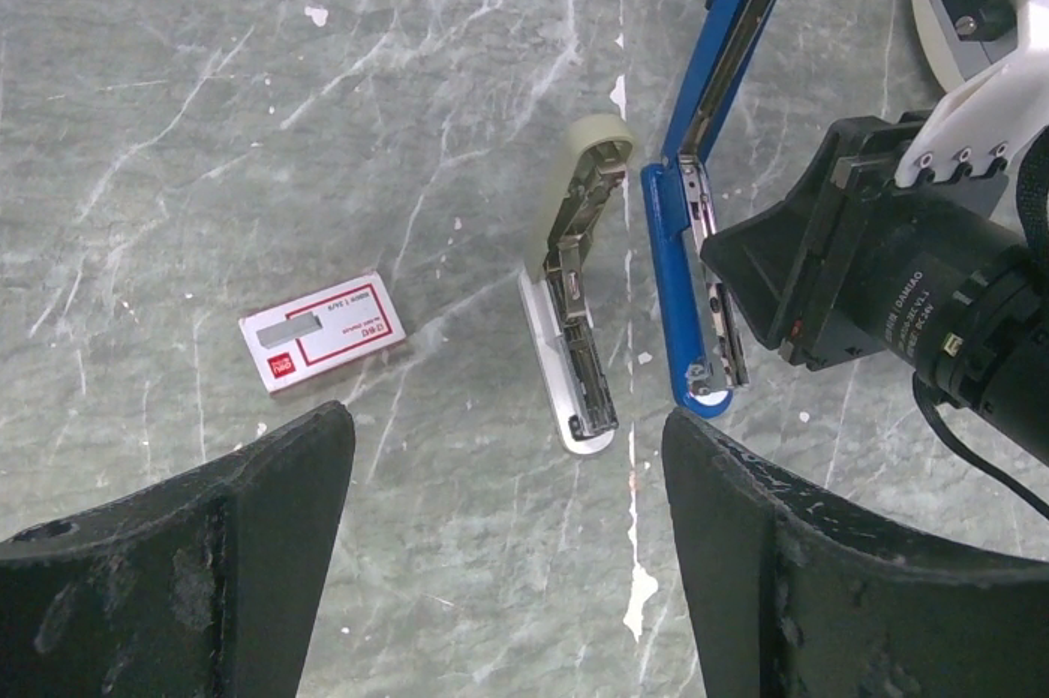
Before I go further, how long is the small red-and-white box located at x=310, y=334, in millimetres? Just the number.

68

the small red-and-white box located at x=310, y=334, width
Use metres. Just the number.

0.036

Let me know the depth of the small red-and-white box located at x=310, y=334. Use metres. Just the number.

0.304

